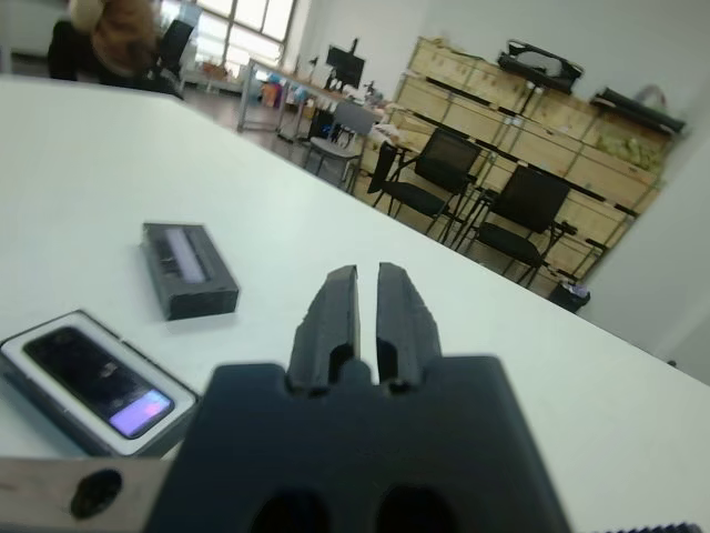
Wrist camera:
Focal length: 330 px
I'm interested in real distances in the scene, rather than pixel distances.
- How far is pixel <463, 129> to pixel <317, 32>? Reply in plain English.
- The direct distance between pixel <463, 129> and pixel <317, 32> works out to 2.52 m.
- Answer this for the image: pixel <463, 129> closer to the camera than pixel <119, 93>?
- No.
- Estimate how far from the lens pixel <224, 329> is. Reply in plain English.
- The z-distance from the camera to pixel <224, 329> is 0.27 m.
